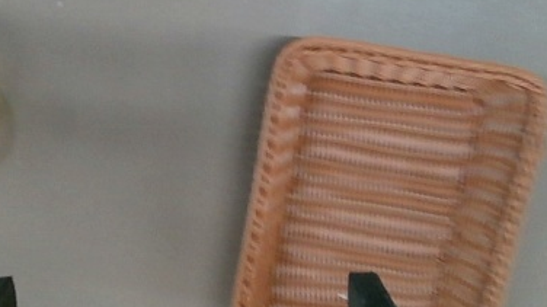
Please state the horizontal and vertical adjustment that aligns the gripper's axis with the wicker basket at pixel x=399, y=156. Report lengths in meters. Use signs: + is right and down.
(0.190, 0.061)
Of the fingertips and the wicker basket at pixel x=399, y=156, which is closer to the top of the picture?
the wicker basket at pixel x=399, y=156
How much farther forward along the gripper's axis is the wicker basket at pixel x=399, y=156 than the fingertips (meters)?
0.383
